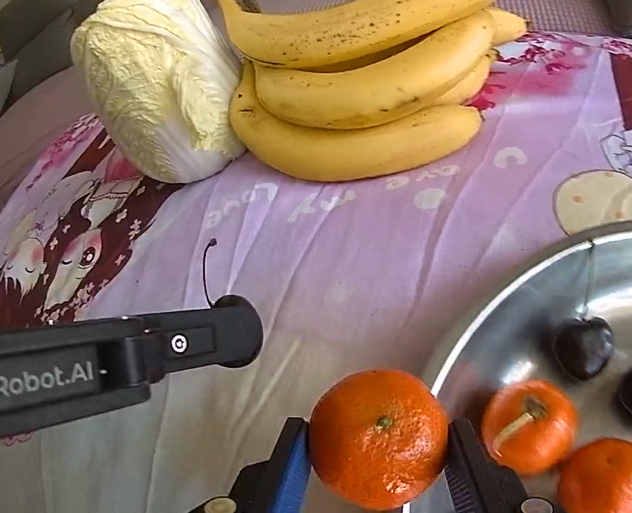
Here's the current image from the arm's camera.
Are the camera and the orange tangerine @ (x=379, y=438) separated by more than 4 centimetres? Yes
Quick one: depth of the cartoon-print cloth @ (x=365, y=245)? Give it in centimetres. Approximately 23.6 centimetres.
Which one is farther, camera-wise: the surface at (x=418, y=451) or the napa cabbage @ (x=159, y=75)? Looks like the napa cabbage @ (x=159, y=75).
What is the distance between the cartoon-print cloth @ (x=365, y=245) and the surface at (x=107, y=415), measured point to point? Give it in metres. It comes to 0.200 metres.
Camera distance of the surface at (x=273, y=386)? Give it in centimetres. The surface at (x=273, y=386) sits about 20.9 centimetres away.
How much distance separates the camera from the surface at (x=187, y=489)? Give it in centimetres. 19.1 centimetres.
